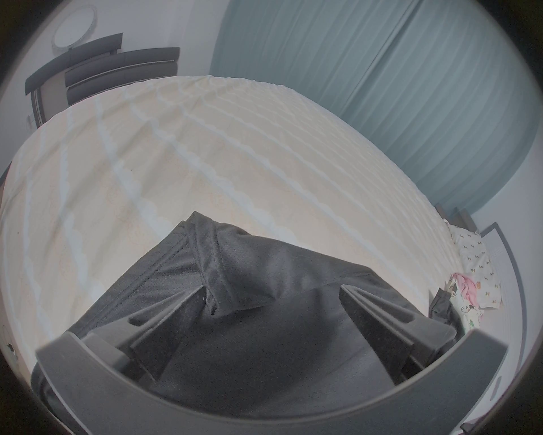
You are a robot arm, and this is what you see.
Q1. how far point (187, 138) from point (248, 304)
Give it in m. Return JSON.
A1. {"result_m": 0.218}

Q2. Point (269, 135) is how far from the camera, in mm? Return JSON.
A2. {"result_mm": 260}

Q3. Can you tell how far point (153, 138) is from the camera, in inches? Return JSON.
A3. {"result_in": 6.1}

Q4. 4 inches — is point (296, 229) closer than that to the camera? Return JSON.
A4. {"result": false}

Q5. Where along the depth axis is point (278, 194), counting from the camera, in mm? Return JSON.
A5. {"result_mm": 178}

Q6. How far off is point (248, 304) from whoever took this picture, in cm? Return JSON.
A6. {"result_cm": 9.5}

